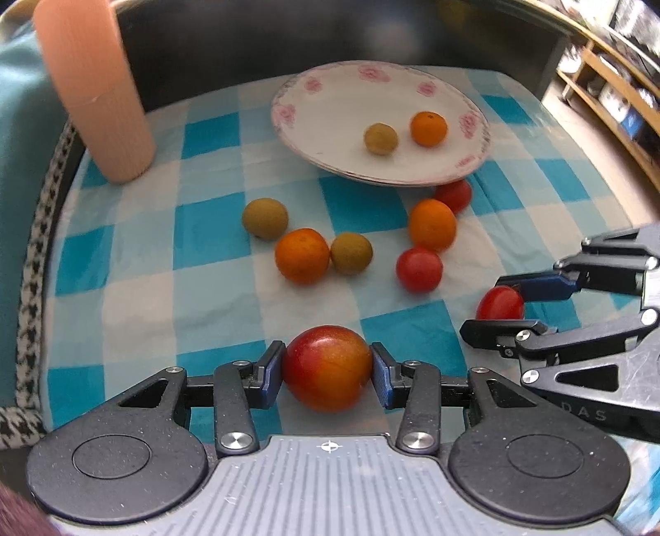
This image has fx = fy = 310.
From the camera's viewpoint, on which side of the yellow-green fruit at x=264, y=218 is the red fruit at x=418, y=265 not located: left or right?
Left
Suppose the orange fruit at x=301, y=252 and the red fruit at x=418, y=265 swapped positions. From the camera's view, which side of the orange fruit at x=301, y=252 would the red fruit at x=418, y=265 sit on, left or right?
Left
